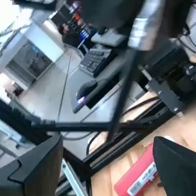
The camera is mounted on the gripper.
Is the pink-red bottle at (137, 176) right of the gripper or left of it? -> right
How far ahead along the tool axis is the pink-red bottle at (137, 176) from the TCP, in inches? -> ~9.2 inches
